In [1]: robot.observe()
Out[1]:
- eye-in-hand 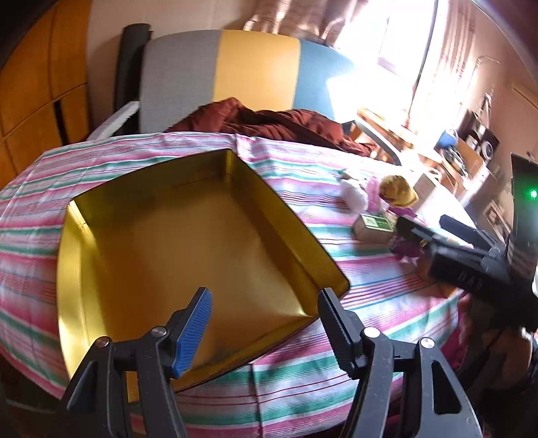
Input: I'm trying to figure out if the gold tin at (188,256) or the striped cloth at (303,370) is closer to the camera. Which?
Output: striped cloth
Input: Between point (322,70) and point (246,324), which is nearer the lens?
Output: point (246,324)
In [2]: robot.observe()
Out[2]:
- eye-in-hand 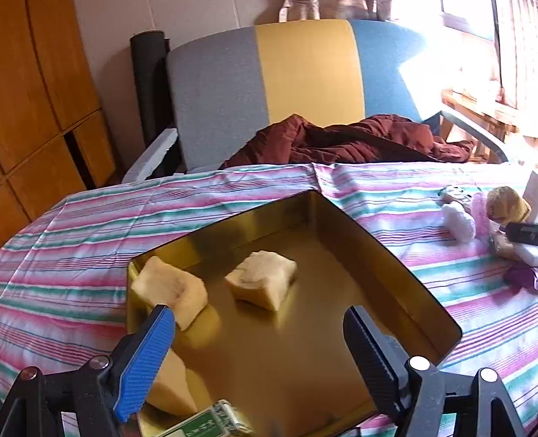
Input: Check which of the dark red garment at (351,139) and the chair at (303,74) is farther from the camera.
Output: chair
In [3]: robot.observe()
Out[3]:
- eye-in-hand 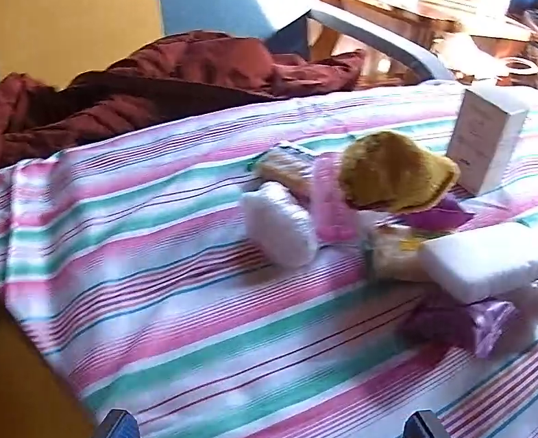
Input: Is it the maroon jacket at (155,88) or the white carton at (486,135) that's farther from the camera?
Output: maroon jacket
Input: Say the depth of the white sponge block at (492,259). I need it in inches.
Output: 9.5
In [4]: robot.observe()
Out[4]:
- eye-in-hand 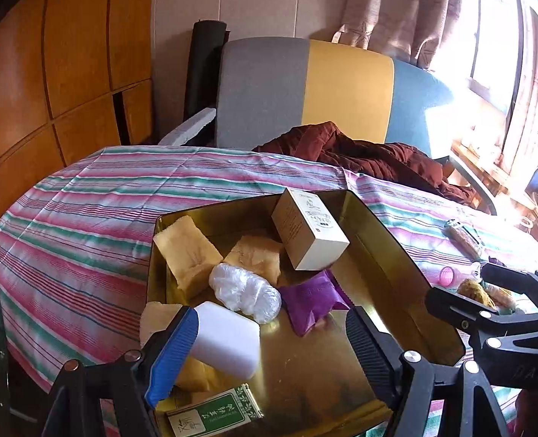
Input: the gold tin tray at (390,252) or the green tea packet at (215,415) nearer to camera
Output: green tea packet
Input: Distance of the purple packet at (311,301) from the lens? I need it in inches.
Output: 8.4
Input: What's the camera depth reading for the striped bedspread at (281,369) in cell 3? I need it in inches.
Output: 9.2
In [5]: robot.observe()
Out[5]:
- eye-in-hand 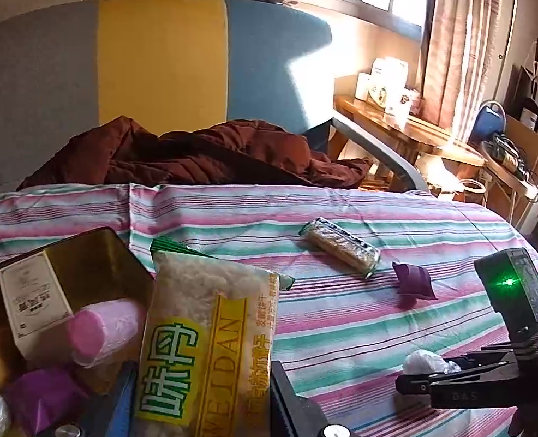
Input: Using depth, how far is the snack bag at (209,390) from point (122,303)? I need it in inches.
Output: 6.3
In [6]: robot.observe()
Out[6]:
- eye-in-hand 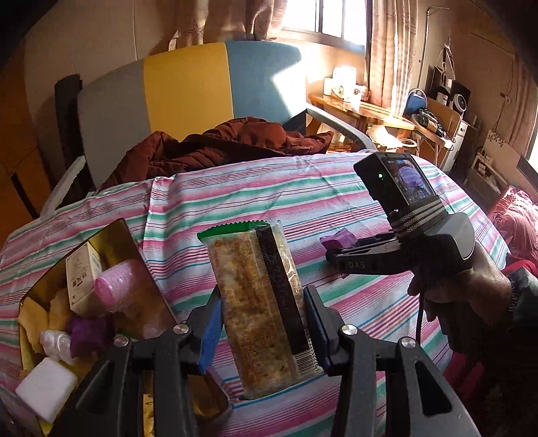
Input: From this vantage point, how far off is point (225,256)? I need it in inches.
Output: 4.4
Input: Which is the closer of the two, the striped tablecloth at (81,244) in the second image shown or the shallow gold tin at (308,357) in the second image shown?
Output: shallow gold tin
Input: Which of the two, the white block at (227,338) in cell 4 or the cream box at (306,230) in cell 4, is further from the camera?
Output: cream box
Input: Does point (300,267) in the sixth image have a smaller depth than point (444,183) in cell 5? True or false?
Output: True
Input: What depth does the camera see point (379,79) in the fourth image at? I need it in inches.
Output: 31.4
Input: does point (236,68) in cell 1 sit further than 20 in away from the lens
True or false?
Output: True
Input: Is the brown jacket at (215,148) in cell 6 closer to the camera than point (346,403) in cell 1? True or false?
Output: False
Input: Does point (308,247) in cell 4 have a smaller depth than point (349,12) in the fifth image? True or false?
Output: True
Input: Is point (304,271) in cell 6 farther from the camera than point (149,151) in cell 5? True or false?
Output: False
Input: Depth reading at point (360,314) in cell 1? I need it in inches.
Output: 8.5
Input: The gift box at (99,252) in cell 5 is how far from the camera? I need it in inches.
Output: 12.0
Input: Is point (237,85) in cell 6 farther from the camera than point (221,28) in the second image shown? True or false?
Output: False
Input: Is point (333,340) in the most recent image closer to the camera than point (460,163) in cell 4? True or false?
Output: True
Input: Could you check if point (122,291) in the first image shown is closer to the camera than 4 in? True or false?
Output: False
